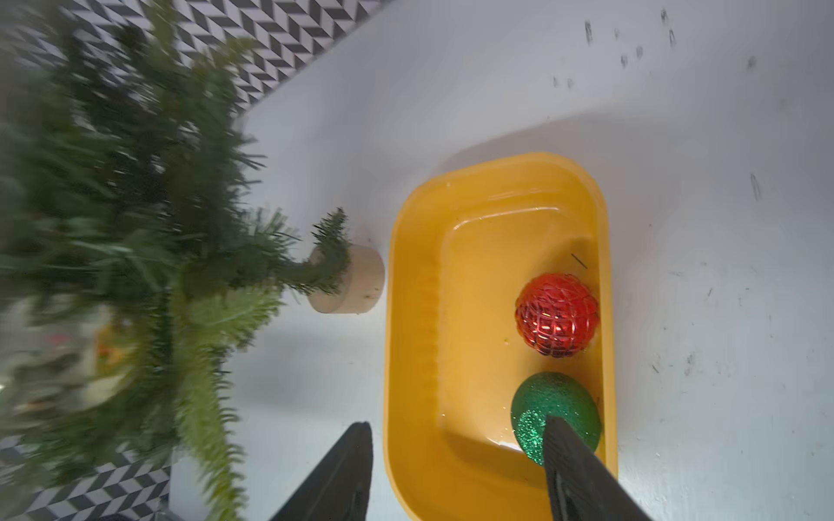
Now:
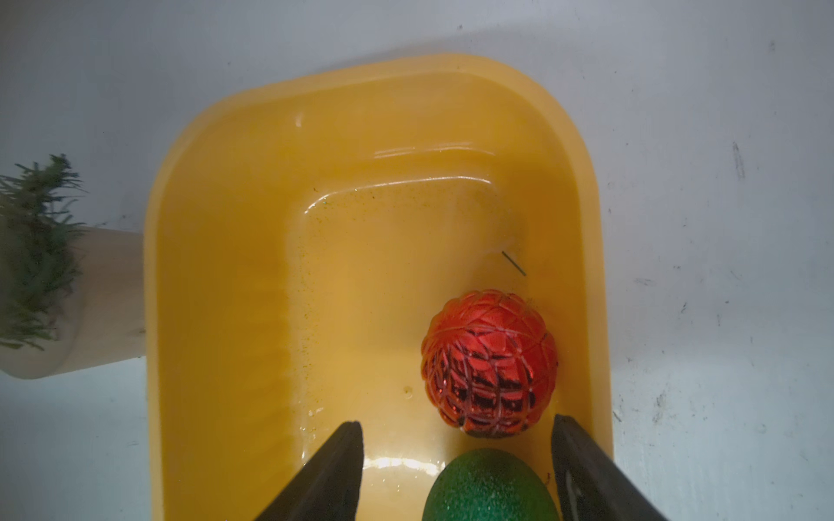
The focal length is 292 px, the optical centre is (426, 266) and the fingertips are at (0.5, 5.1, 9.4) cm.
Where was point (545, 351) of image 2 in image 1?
[586, 302]
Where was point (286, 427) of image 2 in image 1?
[434, 357]
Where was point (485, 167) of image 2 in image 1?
[558, 202]
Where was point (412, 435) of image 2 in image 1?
[508, 368]
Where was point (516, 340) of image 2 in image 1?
[567, 294]
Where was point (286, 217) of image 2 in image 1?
[441, 236]
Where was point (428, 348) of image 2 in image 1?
[519, 301]
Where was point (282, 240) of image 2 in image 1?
[438, 248]
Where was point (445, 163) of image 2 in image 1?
[533, 200]
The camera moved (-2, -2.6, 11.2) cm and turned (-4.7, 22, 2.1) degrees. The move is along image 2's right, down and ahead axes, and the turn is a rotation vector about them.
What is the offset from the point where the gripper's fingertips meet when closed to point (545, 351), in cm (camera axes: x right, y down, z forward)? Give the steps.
In image 1: (586, 302)
Lens distortion: small
Corrected for the turn = (586, 302) rotated by (4.7, -22, -2.1) degrees = (461, 272)
Shift in x = 461 − 545 = -84 px
Pixels from centre = 461 − 426 = 35 px
Depth = (focal length × move right − pixels from centre × move ahead) / shift = (292 × (-2) − 35 × 11.2) / (-84) = (-584 − 392) / (-84) = -976 / (-84) = 11.6 cm
Right of the camera ≈ 4.7 cm
Down from the camera ≈ 3.1 cm
From the fingertips = (right, down, depth) − fingertips = (4.7, 3.1, 11.6) − (0.5, 5.1, 9.4) = (4.2, -2.0, 2.2) cm
Would closing now pinch that exact spot? no
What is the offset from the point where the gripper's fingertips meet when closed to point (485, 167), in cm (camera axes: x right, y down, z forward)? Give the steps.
In image 1: (558, 202)
Lens distortion: small
Corrected for the turn = (558, 202) rotated by (4.7, -22, -2.1) degrees = (437, 180)
Shift in x = 437 − 485 = -48 px
Pixels from centre = 437 − 426 = 11 px
Depth = (focal length × move right − pixels from centre × move ahead) / shift = (292 × (-2) − 11 × 11.2) / (-48) = (-584 − 123.2) / (-48) = -707.2 / (-48) = 14.7 cm
Right of the camera ≈ 2.9 cm
Down from the camera ≈ -4.7 cm
From the fingertips = (right, down, depth) − fingertips = (2.9, -4.7, 14.7) − (0.5, 5.1, 9.4) = (2.4, -9.8, 5.3) cm
Would closing now pinch that exact spot? no
